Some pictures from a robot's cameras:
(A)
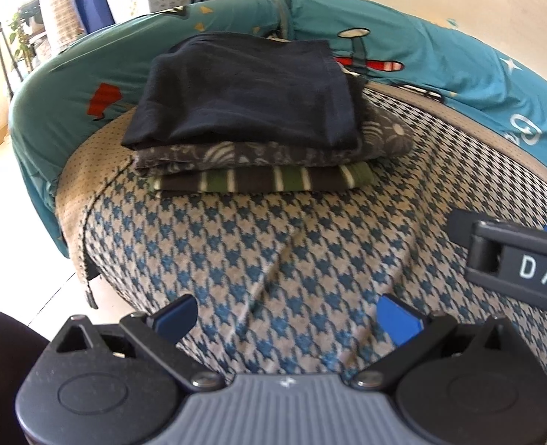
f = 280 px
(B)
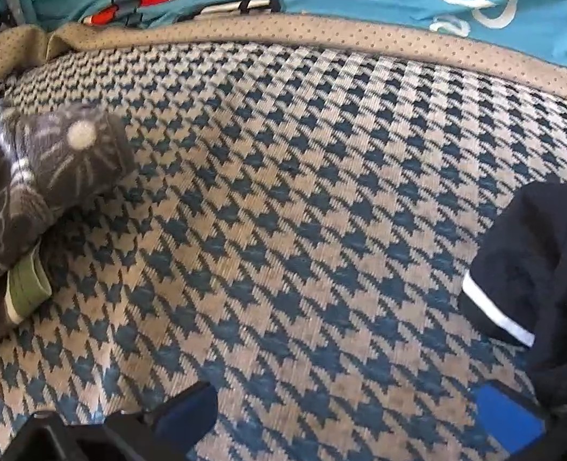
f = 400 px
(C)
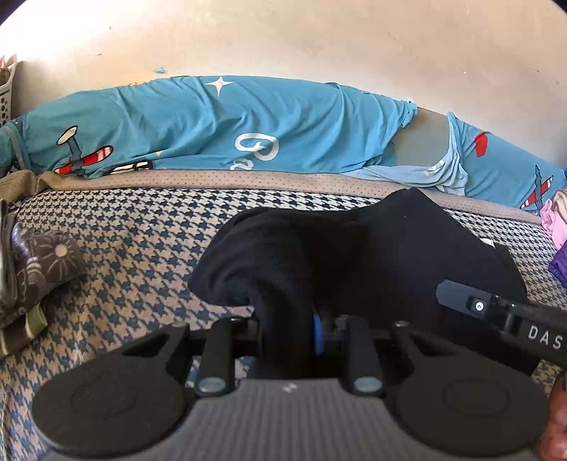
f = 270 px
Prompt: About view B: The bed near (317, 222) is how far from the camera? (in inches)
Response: Looks like 8.7 inches.

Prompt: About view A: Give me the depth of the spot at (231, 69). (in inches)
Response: About 10.6 inches.

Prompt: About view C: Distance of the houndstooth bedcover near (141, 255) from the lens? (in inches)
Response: Roughly 11.4 inches from the viewpoint.

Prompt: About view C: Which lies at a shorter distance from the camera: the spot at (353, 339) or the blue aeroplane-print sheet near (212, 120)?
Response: The spot at (353, 339) is closer to the camera.

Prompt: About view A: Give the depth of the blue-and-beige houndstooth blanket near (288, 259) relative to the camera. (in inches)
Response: 9.5 inches from the camera.

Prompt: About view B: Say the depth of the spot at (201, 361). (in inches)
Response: Maybe 7.0 inches.

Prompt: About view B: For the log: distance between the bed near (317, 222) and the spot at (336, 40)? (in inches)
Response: Close to 8.0 inches.

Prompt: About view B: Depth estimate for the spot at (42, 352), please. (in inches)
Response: 7.2 inches from the camera.

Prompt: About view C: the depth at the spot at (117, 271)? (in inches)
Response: 10.4 inches, roughly.

